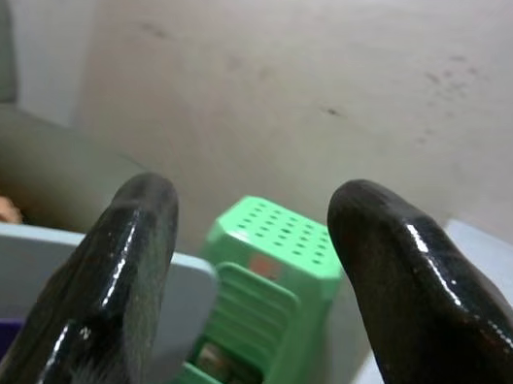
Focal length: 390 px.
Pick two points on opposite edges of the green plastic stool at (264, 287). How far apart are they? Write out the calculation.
Real size: about 33.3 cm
Edges: (242, 361), (288, 211)
Apparent size = sqrt((288 - 242)^2 + (361 - 211)^2) = 157 px
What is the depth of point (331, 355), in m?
1.001
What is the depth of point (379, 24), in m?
0.916
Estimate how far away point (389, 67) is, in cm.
90.9
